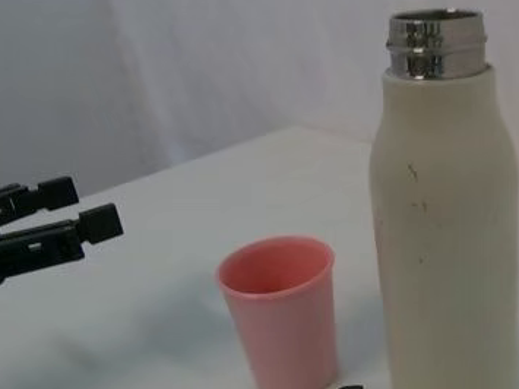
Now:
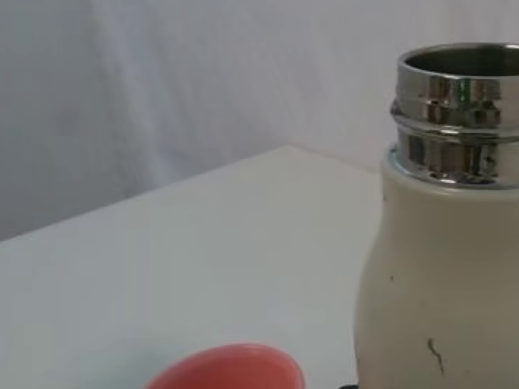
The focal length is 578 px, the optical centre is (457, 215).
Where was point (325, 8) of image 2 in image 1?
[324, 3]
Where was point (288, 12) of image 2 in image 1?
[292, 8]
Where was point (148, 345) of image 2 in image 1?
[199, 270]
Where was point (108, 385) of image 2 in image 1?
[173, 295]
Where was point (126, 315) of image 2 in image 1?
[176, 251]
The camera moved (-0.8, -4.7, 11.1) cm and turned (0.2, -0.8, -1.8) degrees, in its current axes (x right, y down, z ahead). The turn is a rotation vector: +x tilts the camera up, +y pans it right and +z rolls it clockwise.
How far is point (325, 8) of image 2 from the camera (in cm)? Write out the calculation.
Match in image 1: (324, 3)
Lens distortion: small
Corrected for the turn = (324, 3) rotated by (-0.2, 0.8, 1.8) degrees = (339, 2)
Parallax in x = 339 - 325 = 14 px
Pixels from centre = 339 - 457 = -118 px
Depth = (focal length * move right - pixels from centre * move ahead) / parallax = (578 * (-0.8) - (-118) * 11.1) / 14 = (-462.4 - (-1309.8)) / 14 = 847.4 / 14 = 60.5 cm
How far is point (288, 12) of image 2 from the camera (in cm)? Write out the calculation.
Match in image 1: (292, 8)
Lens distortion: small
Corrected for the turn = (292, 8) rotated by (-0.2, 0.8, 1.8) degrees = (307, 6)
Parallax in x = 307 - 288 = 19 px
Pixels from centre = 307 - 457 = -150 px
Depth = (focal length * move right - pixels from centre * move ahead) / parallax = (578 * (-0.8) - (-150) * 11.1) / 19 = (-462.4 - (-1665)) / 19 = 1202.6 / 19 = 63.3 cm
